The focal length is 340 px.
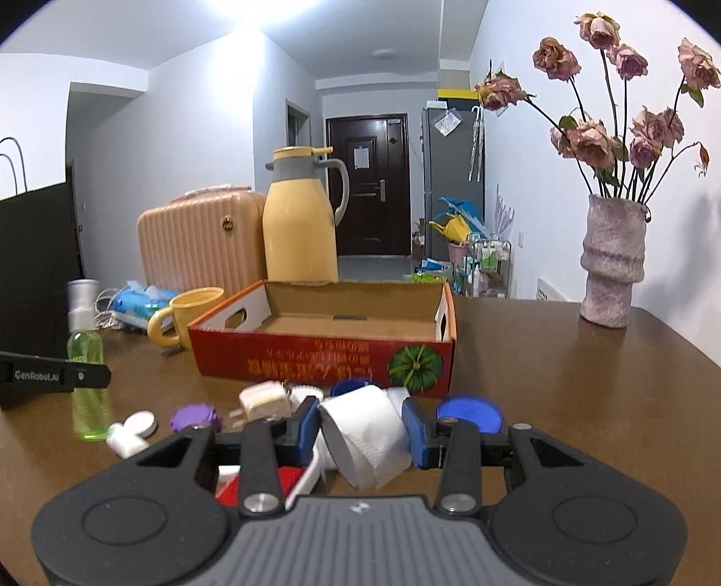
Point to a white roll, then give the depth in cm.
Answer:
[367, 435], 11.5 cm

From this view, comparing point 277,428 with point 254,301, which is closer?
point 277,428

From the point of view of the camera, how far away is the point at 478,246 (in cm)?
195.5

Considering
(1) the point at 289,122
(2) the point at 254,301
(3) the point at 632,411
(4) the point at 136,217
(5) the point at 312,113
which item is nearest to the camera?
(3) the point at 632,411

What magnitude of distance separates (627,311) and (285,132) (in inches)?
140.99

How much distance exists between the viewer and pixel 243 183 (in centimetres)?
261.1

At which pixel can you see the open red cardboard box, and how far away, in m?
[325, 356], 0.358 m

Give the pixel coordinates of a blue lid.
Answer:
[471, 413]

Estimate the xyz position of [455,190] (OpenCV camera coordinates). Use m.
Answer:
(0.853, -1.223, 2.792)

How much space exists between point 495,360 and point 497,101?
0.368m

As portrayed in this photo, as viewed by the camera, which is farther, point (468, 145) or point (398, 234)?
point (398, 234)

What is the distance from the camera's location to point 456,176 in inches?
107.95

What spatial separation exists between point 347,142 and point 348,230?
130.9 centimetres

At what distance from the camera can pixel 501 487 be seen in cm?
23.0

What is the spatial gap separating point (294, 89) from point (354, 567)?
4251 millimetres

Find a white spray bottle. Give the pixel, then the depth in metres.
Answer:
[129,435], 0.252 metres

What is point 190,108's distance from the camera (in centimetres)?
238.5

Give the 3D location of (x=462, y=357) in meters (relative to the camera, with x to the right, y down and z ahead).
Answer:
(0.137, 0.044, 0.441)

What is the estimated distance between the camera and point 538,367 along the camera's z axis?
40.3cm

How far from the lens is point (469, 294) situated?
2.153 meters

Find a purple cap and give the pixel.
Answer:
(196, 417)

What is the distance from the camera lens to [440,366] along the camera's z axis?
0.337 metres
